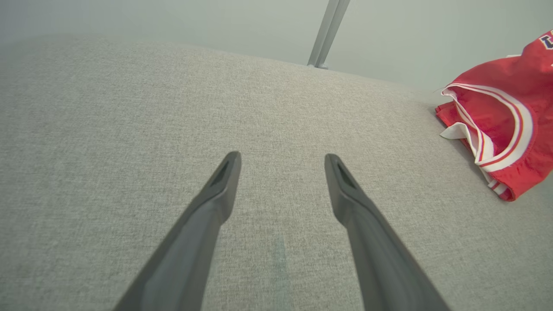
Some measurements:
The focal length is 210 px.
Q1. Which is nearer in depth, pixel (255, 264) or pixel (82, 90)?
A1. Pixel (255, 264) is nearer the lens.

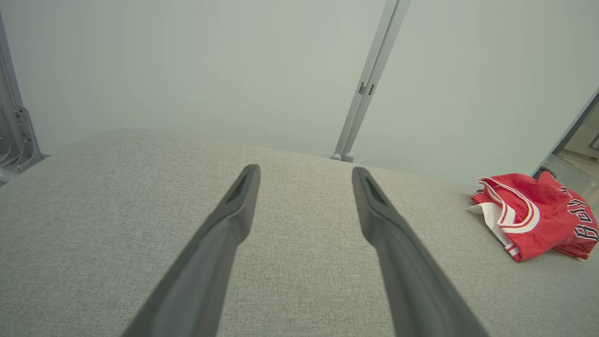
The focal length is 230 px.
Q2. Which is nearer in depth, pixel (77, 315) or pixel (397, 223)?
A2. Pixel (397, 223) is nearer the lens.

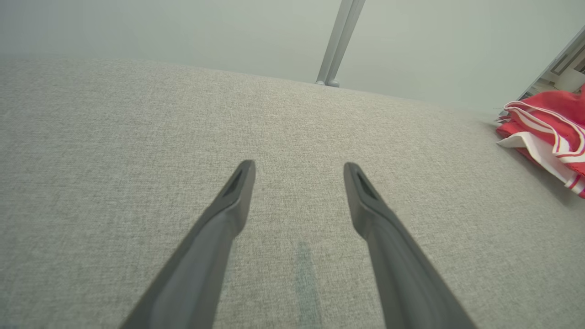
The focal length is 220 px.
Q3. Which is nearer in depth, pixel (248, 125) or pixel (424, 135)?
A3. Pixel (248, 125) is nearer the lens.

